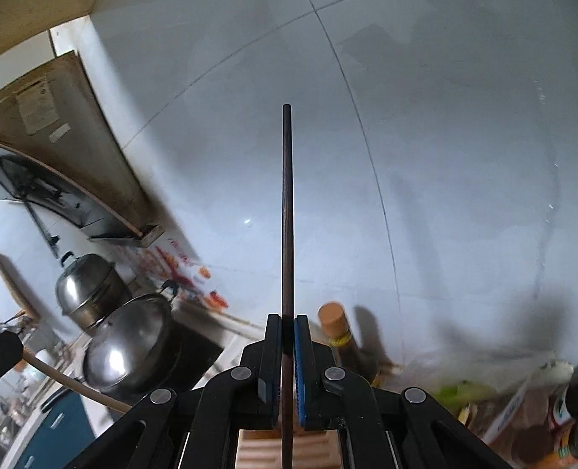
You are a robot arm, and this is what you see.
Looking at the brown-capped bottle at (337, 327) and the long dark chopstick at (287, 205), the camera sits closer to the long dark chopstick.
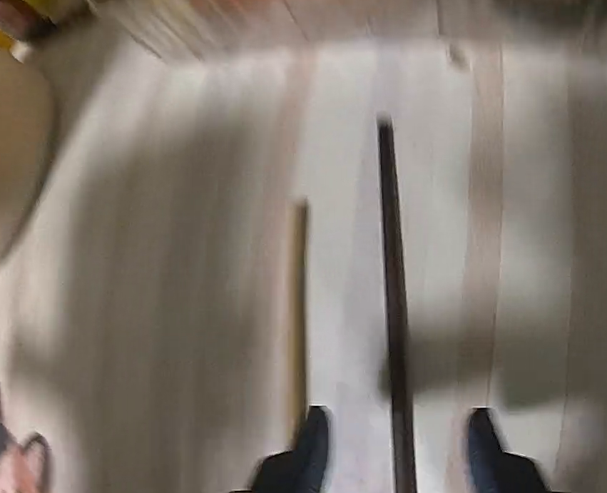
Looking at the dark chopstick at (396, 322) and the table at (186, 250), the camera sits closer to the dark chopstick.
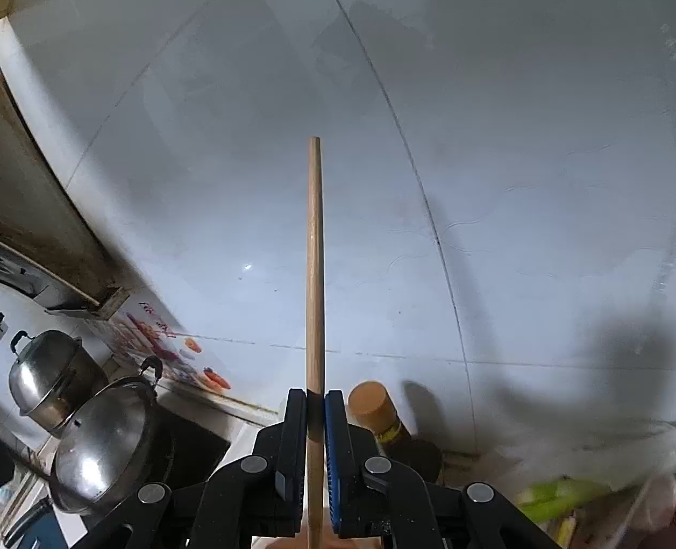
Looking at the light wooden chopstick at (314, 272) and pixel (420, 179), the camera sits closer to the light wooden chopstick at (314, 272).
